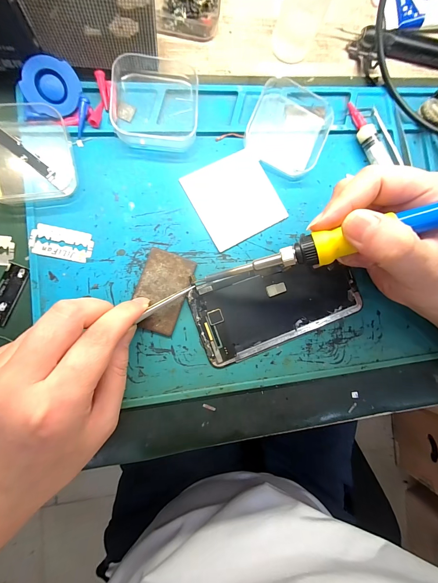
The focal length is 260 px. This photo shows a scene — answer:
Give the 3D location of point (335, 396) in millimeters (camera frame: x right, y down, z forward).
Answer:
(97, 88, 215)

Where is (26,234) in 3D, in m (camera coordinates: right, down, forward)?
(-0.140, -0.041, 0.188)

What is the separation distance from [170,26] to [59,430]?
30.5 cm

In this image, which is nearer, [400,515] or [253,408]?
[253,408]

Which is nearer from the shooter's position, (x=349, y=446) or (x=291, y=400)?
(x=291, y=400)

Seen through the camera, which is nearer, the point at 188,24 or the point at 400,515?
the point at 188,24

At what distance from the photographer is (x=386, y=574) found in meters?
0.219

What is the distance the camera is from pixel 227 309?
20.4 cm

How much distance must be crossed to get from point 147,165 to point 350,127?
17.8 centimetres

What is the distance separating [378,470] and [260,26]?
4.556ft

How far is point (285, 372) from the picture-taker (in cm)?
20.9

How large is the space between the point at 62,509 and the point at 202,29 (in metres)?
1.258

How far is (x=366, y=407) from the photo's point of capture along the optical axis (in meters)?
0.216

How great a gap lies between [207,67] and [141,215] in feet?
0.473

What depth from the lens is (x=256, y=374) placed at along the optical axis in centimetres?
20.5

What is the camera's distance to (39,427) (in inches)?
4.79

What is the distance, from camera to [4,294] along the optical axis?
0.184 m

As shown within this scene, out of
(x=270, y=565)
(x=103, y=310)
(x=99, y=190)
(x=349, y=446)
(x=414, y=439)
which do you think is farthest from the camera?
(x=414, y=439)

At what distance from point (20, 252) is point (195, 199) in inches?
5.32

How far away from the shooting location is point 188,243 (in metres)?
0.206

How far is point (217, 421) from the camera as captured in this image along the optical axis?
201 mm

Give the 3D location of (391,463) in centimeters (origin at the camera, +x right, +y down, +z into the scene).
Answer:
(68.4, 68.2, 102.4)

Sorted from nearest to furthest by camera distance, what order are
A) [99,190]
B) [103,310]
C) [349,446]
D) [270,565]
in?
[103,310] < [99,190] < [270,565] < [349,446]
